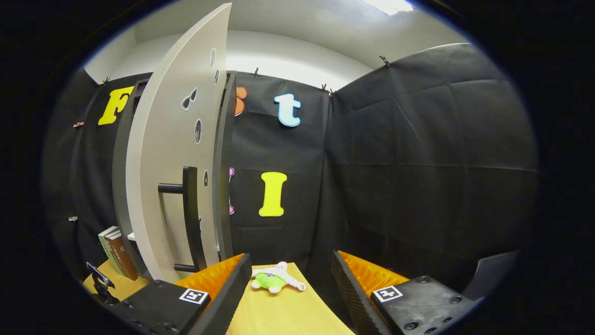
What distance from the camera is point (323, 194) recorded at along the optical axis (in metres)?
1.007

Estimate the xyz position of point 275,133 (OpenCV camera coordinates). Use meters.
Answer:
(-0.123, -0.222, 0.940)

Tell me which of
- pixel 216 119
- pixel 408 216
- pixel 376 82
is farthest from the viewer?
pixel 376 82

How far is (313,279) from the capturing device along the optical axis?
0.934m

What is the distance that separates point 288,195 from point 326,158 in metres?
0.362

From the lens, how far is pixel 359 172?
2.714 ft

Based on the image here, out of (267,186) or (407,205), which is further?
(267,186)

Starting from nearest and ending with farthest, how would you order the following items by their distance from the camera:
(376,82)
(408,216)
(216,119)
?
1. (216,119)
2. (408,216)
3. (376,82)

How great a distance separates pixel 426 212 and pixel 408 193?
0.121m

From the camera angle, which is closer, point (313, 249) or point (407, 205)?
point (407, 205)

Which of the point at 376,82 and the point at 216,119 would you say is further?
the point at 376,82

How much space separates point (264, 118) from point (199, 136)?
2.266 feet

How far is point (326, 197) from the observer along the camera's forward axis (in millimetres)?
994

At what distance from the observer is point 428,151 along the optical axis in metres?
0.510

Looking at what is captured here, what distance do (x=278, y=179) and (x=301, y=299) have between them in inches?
27.64

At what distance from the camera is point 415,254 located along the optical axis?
0.457 m

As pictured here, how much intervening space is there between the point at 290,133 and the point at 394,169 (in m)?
0.618

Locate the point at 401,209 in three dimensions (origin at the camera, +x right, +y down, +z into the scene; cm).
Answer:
(43.8, 18.9, 58.2)

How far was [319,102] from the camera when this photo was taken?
3.630 ft

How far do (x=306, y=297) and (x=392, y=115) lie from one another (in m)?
0.977

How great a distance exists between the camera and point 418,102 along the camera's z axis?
0.541 m

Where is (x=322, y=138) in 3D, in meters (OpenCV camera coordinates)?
(0.165, -0.215, 1.085)

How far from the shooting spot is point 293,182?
0.971m
